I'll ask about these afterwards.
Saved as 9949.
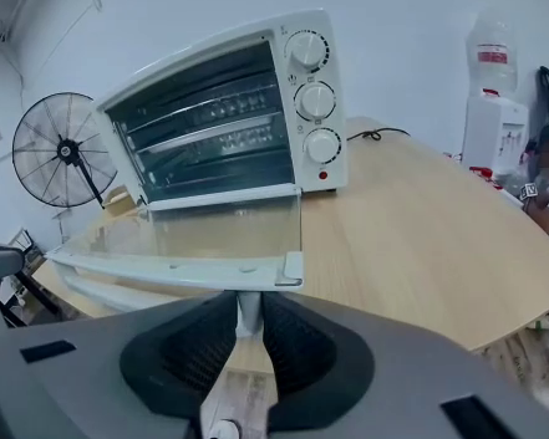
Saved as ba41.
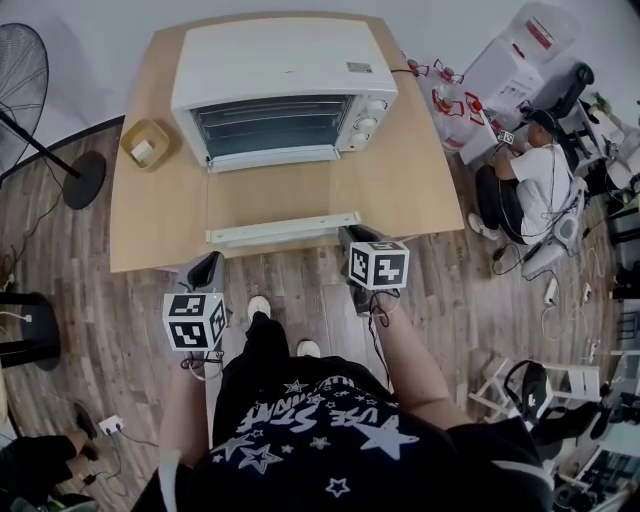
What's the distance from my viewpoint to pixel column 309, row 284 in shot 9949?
19.5 centimeters.
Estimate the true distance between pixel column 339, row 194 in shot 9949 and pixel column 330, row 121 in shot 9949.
13.2 centimeters.
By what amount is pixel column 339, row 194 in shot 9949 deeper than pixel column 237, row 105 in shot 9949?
6.6 centimeters.
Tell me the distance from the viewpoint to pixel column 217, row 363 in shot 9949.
8.6 centimeters.
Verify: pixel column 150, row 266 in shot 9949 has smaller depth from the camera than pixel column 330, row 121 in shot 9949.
Yes.
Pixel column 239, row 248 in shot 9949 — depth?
23.8 centimeters.
